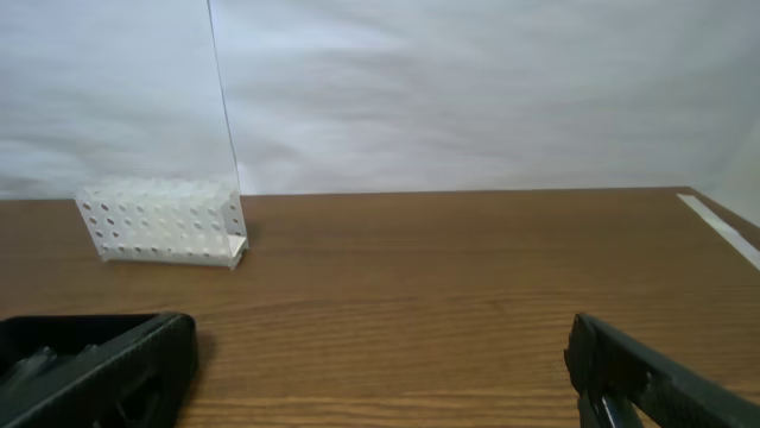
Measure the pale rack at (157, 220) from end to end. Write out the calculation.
Actual span ≈ 18.8 cm
Endpoints: (82, 216), (244, 226)
Span in the image = √((244 − 82)² + (226 − 216)²) = 162 px
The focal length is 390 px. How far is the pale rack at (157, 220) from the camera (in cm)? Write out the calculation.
Distance = focal length × actual span / span in the image = 390 × 18.8 / 162 = 45.3 cm
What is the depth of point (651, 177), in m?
0.670
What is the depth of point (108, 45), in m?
0.531
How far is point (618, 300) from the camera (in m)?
0.426
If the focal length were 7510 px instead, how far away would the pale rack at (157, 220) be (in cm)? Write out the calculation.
Distance = focal length × actual span / span in the image = 7510 × 18.8 / 162 = 871.5 cm
